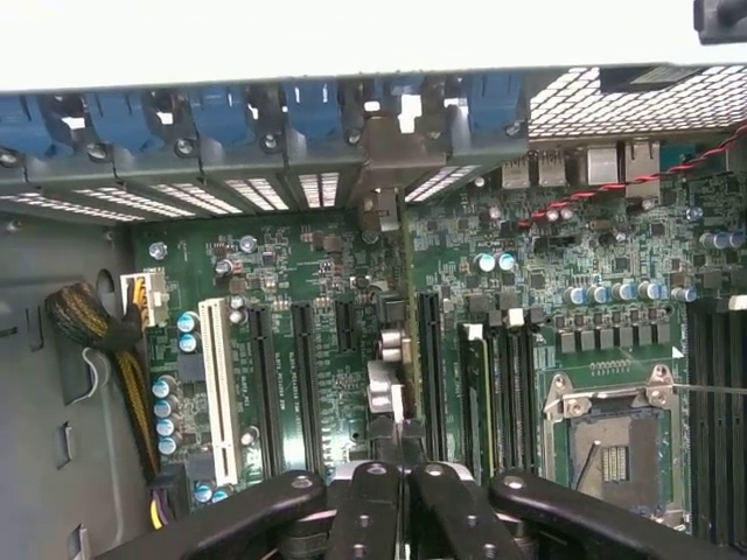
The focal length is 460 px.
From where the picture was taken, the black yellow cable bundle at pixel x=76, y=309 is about 149 millimeters away.
